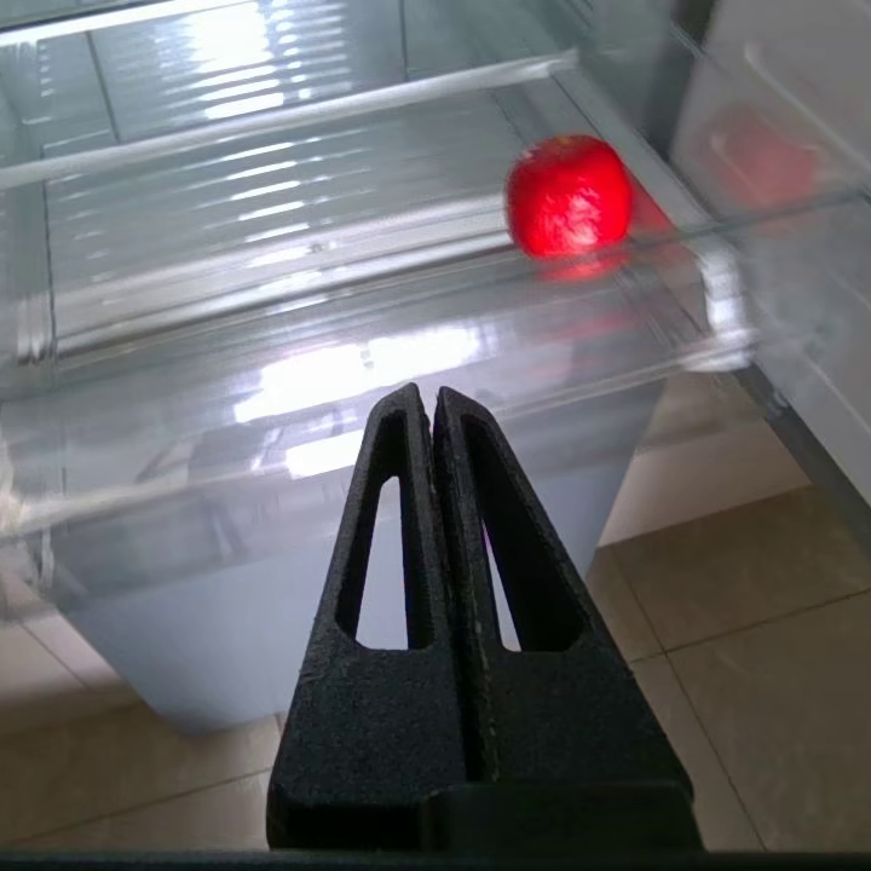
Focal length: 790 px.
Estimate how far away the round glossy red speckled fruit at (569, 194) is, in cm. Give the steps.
True size: about 7.9 cm
Edges: (506, 206), (631, 184)
Apparent size = sqrt((631 - 506)^2 + (206 - 184)^2) = 127 px
Distance from the camera = focal length * true size / apparent size = 790 * 7.9 / 127 = 49.1 cm
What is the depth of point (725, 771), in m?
1.152
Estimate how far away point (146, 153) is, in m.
0.567
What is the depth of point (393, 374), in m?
0.368
